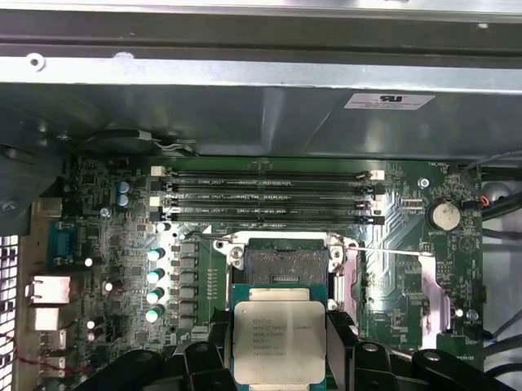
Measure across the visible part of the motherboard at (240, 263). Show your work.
True size ≈ 30.1 cm
Endpoints: (41, 273), (481, 252)
Size in pixels = √((481 − 41)² + (273 − 252)²) = 441 px
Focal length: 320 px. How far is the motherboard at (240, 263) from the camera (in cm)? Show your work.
Distance from the camera = focal length × true size / size in pixels = 320 × 30.1 / 441 = 21.8 cm
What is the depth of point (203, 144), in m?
0.21
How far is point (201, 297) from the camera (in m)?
0.23
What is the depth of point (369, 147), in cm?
20.2
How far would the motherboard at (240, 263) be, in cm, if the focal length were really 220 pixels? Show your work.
Distance from the camera = focal length × true size / size in pixels = 220 × 30.1 / 441 = 15.0 cm
